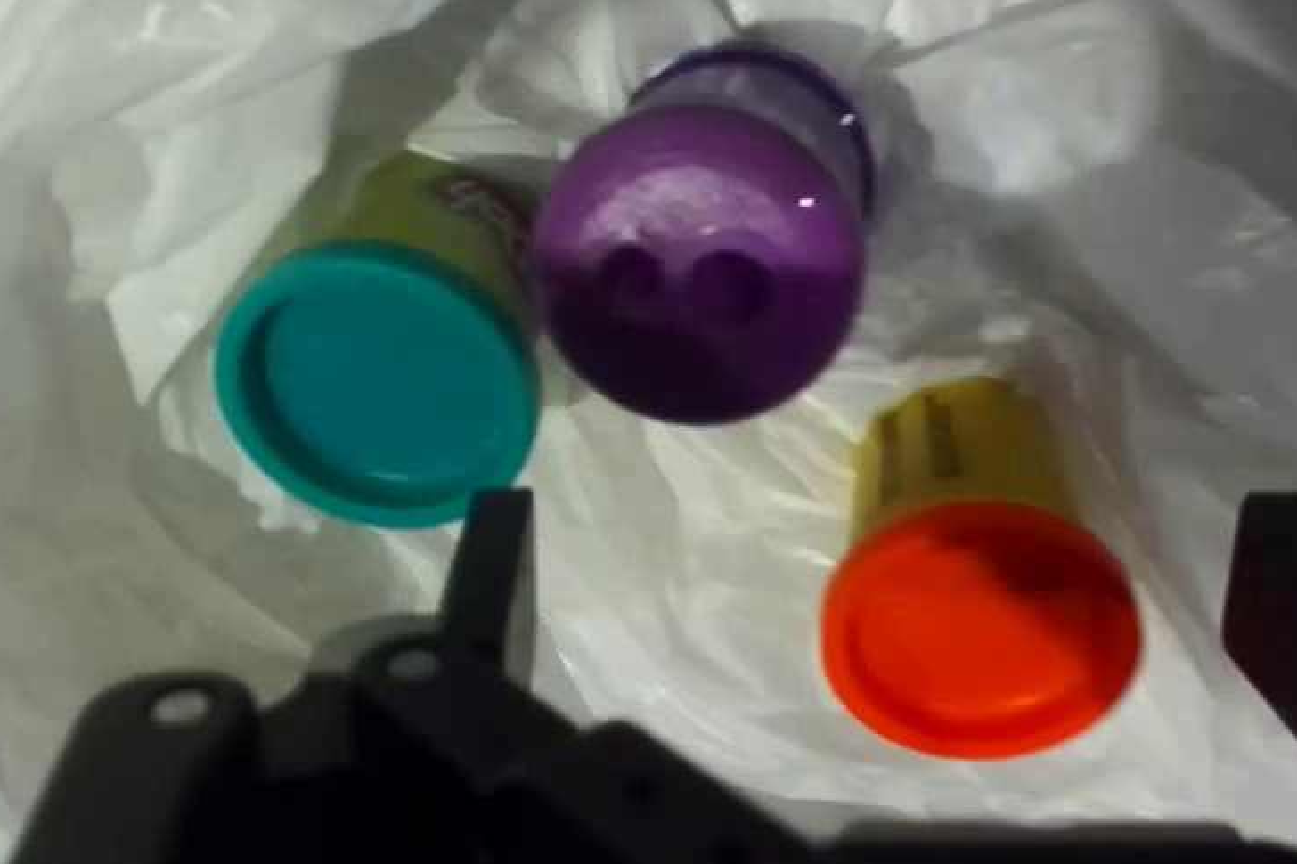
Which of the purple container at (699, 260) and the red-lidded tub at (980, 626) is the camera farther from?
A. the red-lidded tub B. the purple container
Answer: A. the red-lidded tub
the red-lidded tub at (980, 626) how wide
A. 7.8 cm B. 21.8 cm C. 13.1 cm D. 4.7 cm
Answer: D. 4.7 cm
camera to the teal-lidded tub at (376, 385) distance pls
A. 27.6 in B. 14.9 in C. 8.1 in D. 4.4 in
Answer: C. 8.1 in
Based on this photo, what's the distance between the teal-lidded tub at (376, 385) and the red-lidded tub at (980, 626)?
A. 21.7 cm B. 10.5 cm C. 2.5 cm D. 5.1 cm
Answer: B. 10.5 cm
